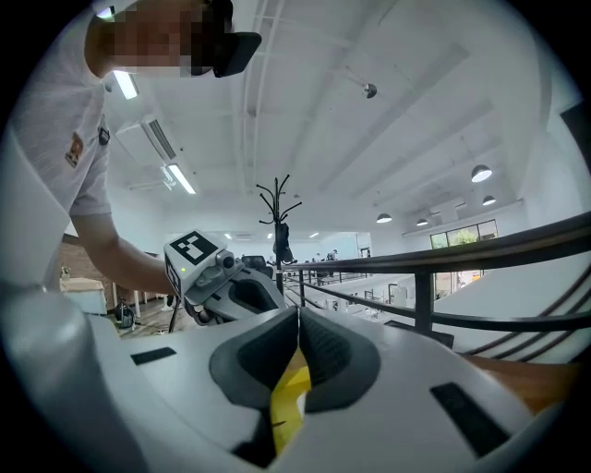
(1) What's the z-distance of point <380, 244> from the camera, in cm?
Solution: Depth: 682.6 cm.
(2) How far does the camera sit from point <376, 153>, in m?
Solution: I'd say 3.704 m.
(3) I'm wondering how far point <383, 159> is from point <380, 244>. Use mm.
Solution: ~4524 mm
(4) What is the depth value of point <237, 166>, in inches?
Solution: I'd say 143.3 in.
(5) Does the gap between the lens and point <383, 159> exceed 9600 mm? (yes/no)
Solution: No.
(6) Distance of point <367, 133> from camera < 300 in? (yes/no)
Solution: Yes.
